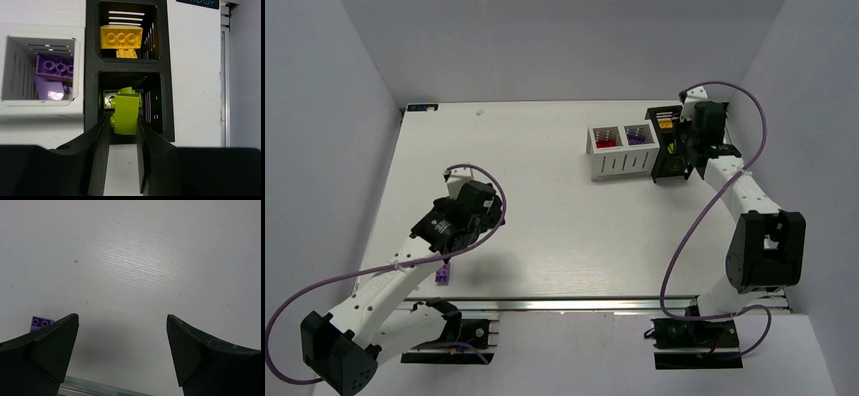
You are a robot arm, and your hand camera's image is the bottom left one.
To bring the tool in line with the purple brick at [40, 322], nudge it left.
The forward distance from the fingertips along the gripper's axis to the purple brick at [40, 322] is 6 centimeters.
